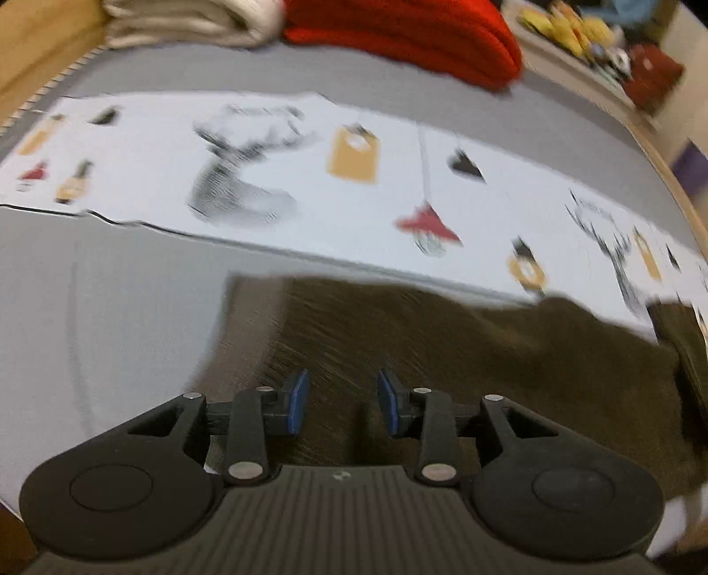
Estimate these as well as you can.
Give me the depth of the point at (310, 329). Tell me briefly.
That's 213 mm.
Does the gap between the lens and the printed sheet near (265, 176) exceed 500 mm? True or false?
False
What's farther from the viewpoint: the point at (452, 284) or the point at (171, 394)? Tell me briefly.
It's the point at (452, 284).
